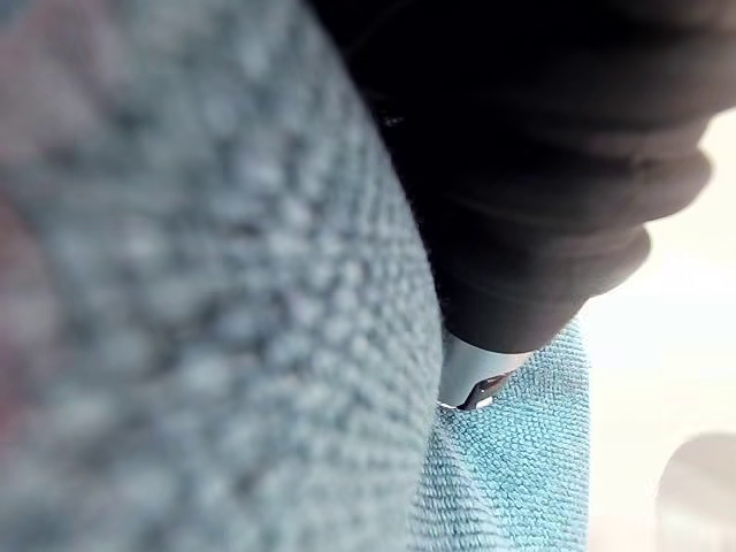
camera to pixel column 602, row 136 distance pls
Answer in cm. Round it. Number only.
5

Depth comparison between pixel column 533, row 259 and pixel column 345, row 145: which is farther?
pixel column 533, row 259

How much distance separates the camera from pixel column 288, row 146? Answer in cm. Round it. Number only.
4

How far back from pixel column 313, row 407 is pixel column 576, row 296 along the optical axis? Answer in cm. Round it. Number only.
3

